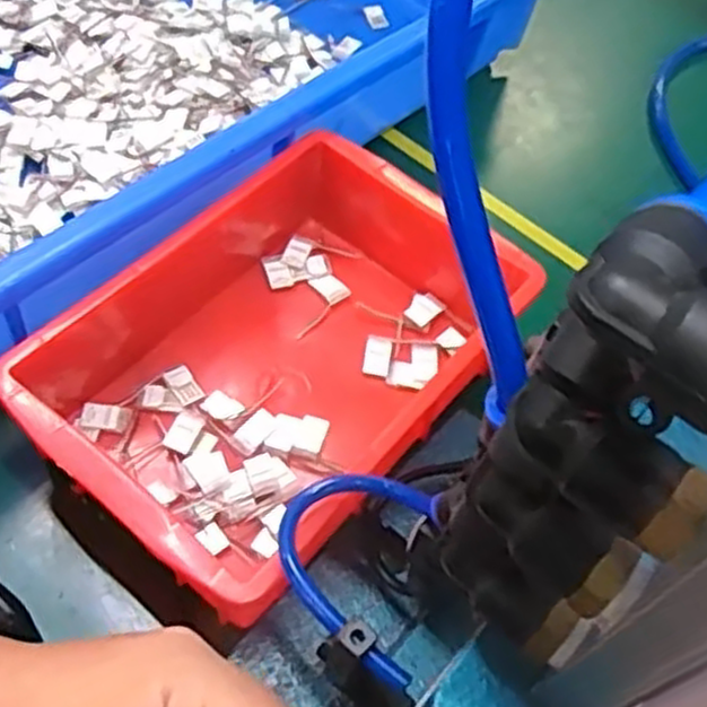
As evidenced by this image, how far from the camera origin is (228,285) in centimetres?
40.5

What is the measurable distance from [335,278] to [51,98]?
0.644ft

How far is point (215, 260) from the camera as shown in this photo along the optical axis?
400mm

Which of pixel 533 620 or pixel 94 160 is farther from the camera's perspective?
pixel 94 160

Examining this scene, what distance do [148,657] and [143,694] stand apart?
0.035 feet

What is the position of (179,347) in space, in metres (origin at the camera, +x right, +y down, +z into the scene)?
(-0.081, -0.003, 0.383)

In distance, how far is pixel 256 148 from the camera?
371 mm

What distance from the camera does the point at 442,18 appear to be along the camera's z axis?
0.517ft

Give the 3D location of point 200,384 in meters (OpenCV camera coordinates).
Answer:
(-0.069, 0.014, 0.375)

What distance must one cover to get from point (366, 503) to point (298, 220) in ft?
0.51

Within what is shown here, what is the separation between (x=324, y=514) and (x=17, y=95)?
11.72 inches

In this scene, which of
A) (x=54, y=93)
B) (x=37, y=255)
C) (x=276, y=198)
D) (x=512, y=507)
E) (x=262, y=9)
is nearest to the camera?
(x=512, y=507)

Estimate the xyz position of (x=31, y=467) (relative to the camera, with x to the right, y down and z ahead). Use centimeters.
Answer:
(-13.7, 4.8, 35.2)

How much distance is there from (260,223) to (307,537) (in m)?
0.16

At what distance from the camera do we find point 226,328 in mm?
393

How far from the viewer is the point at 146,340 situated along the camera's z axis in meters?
0.38

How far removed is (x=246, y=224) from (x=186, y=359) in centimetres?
7.5

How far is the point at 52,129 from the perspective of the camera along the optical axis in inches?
17.25

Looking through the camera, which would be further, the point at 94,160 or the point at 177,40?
the point at 177,40

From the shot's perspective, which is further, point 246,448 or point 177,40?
point 177,40

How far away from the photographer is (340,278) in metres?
0.41

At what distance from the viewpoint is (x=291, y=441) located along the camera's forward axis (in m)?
0.36

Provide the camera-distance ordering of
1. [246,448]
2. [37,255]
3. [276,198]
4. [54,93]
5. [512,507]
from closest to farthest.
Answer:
1. [512,507]
2. [37,255]
3. [246,448]
4. [276,198]
5. [54,93]
